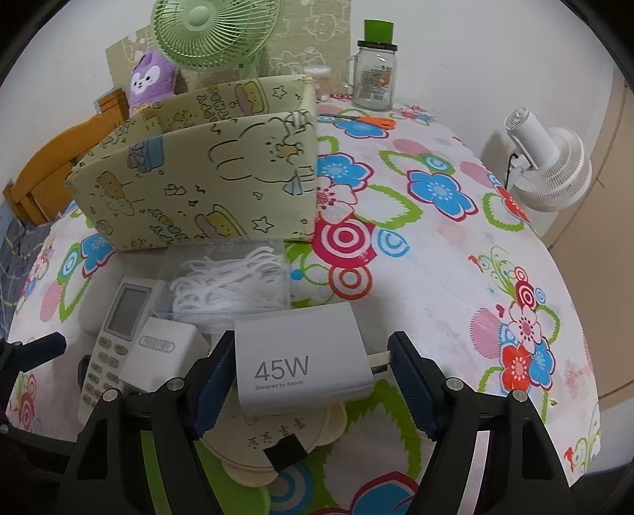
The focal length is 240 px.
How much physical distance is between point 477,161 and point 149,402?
421 millimetres

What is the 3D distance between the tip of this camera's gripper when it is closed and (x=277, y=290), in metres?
0.036

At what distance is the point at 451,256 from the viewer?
171 mm

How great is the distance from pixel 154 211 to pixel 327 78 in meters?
0.432

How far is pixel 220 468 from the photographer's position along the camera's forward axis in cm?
8.6

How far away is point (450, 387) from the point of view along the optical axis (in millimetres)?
67

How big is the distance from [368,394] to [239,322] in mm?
65

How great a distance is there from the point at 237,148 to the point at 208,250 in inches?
3.04

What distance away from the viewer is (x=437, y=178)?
9.25 inches

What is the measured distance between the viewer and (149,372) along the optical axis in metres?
0.098

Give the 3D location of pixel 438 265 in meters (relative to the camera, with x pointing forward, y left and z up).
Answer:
(0.166, -0.092, 0.004)

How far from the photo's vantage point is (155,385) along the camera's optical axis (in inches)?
3.66

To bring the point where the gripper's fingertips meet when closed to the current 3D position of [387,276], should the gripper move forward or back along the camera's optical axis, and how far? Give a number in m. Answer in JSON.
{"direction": "forward", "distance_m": 0.032}

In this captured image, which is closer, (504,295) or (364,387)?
(364,387)

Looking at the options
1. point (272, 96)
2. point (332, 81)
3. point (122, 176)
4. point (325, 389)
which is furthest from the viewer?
point (332, 81)

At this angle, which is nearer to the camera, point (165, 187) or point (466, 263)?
point (165, 187)

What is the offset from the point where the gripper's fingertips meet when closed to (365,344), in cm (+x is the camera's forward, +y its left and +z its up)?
(0.6, -2.8, -0.6)

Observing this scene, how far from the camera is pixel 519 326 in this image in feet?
0.435

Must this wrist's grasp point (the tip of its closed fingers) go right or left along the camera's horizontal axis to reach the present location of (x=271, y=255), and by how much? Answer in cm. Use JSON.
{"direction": "left", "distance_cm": 2.9}

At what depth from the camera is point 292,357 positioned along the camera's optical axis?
0.095m

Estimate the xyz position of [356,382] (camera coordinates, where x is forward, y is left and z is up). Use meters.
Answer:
(0.090, -0.017, -0.045)

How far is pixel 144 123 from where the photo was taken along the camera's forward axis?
184mm

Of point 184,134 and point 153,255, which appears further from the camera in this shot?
point 153,255

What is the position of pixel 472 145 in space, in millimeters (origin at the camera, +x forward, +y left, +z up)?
(545, -467, 376)

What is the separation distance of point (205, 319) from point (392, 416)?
117 millimetres

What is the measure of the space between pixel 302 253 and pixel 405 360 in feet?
0.355

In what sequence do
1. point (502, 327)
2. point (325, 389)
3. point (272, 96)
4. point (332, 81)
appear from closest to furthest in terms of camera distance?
point (325, 389) < point (502, 327) < point (272, 96) < point (332, 81)
